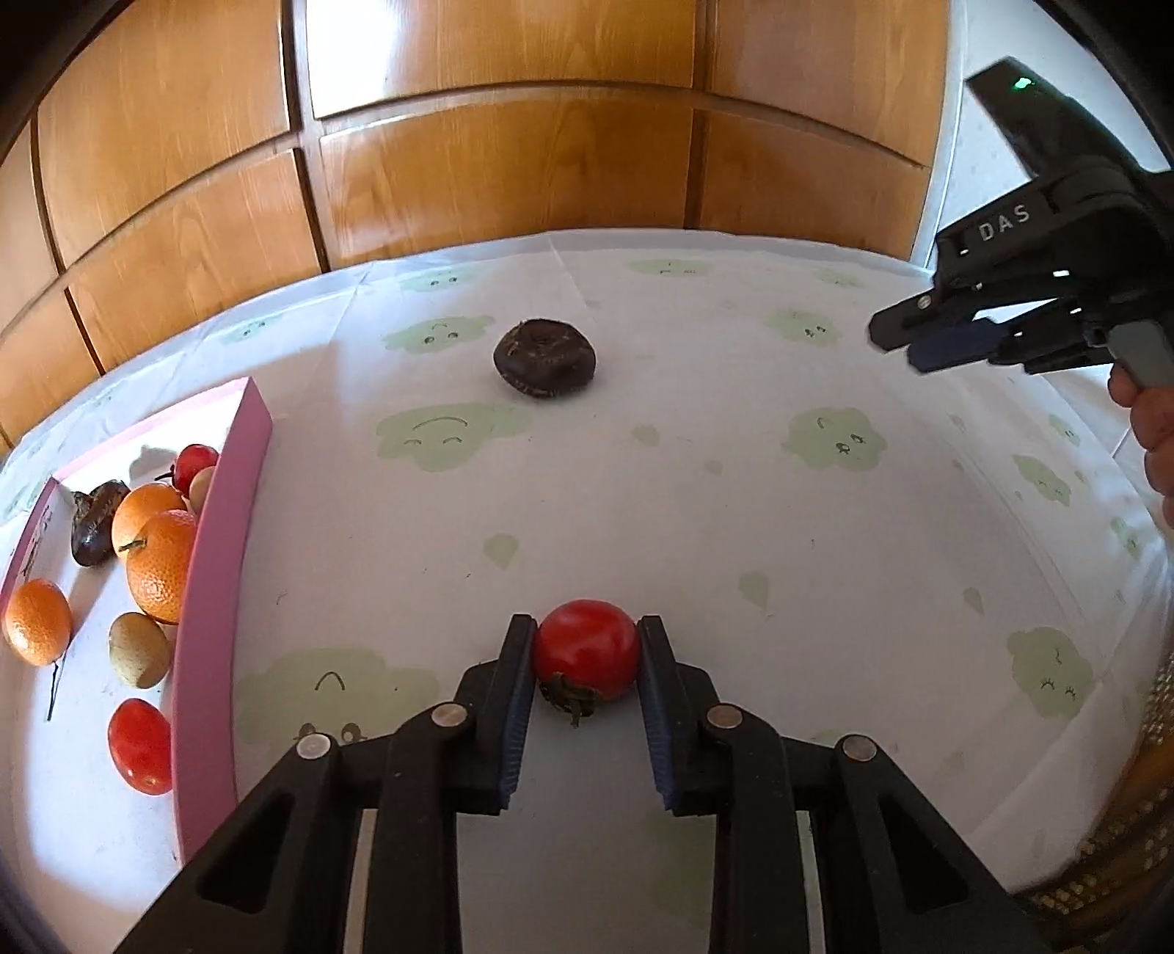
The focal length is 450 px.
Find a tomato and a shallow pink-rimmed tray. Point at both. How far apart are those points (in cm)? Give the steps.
Tomato: pixel (588, 643), depth ≈ 10.3 cm
Shallow pink-rimmed tray: pixel (202, 614), depth ≈ 9.6 cm
Gap across the image ≈ 11.6 cm
Depth gap = 10.3 − 9.6 = 0.7 cm
Distance = √(gap across the image² + depth gap²) = √(11.6² + 0.7²) = 11.6 cm
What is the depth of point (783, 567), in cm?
14.1
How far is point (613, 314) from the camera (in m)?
0.257
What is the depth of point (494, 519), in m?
0.154
